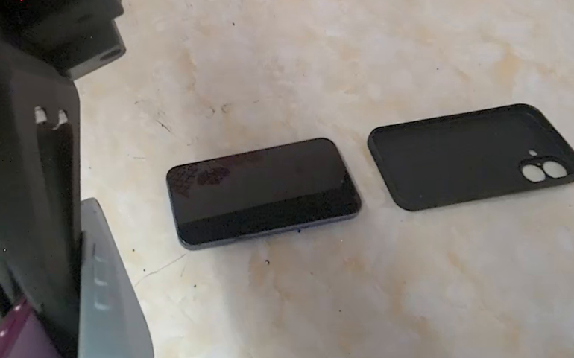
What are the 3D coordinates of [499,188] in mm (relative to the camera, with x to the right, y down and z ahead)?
(155, 3, 467)

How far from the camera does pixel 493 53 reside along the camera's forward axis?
1.822 feet

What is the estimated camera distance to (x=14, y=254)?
0.346 ft

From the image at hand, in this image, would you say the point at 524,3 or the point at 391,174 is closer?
the point at 391,174

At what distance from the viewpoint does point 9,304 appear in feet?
0.377

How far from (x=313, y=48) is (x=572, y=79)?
0.228 meters

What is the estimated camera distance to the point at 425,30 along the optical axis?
559 mm

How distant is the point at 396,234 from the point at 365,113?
0.366ft

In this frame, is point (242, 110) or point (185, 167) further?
point (242, 110)

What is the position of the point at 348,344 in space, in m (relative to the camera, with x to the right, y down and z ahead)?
(0.035, 0.104, 0.383)

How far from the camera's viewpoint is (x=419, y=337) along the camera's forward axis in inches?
15.64

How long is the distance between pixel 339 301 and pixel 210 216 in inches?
4.23

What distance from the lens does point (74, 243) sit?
0.124 m

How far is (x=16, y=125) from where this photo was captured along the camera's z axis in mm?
97

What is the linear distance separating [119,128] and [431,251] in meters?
0.267

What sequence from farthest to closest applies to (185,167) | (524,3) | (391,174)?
(524,3) → (391,174) → (185,167)

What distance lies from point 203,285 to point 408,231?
6.50 inches

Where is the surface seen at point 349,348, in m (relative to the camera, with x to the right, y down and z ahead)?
(0.036, 0.106, 0.382)

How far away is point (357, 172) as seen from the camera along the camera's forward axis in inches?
18.04

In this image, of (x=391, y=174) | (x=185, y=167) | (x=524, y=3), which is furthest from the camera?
(x=524, y=3)

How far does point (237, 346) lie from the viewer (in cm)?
36.5

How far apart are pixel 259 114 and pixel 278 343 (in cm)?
19.0

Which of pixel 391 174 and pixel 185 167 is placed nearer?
pixel 185 167
